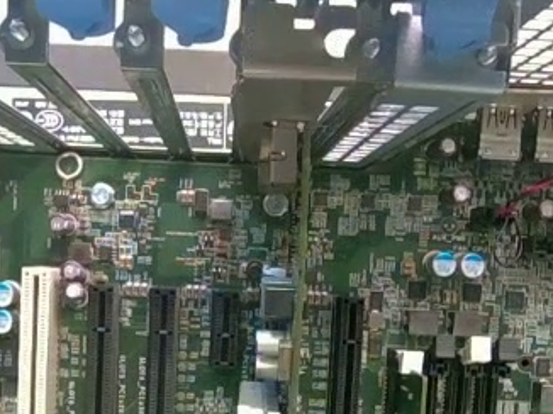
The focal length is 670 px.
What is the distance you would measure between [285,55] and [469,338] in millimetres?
132

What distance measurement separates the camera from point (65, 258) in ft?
0.73

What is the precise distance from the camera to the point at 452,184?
232 millimetres

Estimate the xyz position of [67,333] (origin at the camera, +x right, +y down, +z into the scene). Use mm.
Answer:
(-71, 43, 219)

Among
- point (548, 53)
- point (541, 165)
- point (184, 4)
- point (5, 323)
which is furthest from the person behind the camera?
point (541, 165)

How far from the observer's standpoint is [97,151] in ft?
0.73

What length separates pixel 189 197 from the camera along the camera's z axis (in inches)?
8.90

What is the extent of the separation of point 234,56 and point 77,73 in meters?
0.03

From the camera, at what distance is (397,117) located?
148 millimetres

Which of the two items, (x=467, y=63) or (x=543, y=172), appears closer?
(x=467, y=63)

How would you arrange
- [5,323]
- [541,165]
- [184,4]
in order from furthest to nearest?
1. [541,165]
2. [5,323]
3. [184,4]

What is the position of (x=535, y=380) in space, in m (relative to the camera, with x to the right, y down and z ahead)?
(0.088, 0.060, 0.230)

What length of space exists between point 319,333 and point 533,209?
82 millimetres

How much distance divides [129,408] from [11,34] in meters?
0.14

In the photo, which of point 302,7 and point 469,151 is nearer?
point 302,7

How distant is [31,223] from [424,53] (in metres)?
0.15

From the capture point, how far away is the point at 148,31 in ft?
0.39

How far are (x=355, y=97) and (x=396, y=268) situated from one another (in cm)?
10.8

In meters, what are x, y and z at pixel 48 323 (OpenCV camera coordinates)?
(-0.074, 0.038, 0.210)

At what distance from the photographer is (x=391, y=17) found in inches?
4.81

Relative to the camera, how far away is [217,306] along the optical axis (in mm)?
222

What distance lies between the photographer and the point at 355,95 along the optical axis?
0.13 metres
